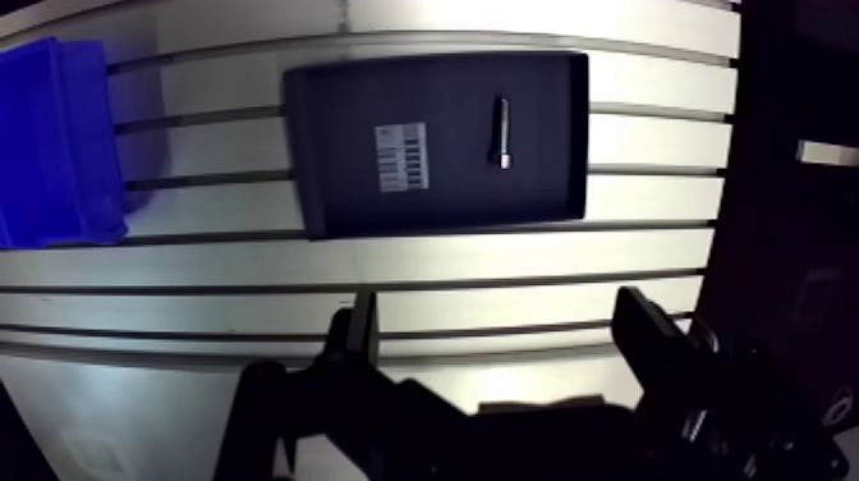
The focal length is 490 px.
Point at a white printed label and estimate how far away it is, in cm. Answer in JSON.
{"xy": [400, 137], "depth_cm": 35.0}
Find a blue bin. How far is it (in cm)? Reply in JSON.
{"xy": [51, 197], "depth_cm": 35.7}
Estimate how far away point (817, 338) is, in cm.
171.5
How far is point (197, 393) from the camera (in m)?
0.440
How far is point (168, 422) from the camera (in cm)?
45.8
